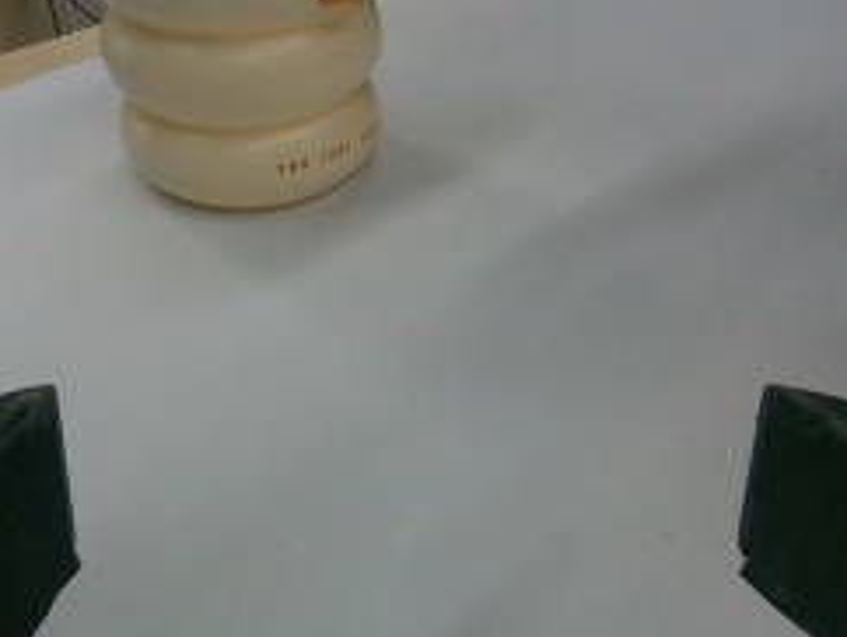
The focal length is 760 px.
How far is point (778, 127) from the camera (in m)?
0.334
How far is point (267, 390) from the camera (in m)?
0.226
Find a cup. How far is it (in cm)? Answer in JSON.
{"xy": [243, 92], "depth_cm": 25.1}
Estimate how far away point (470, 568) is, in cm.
18.4
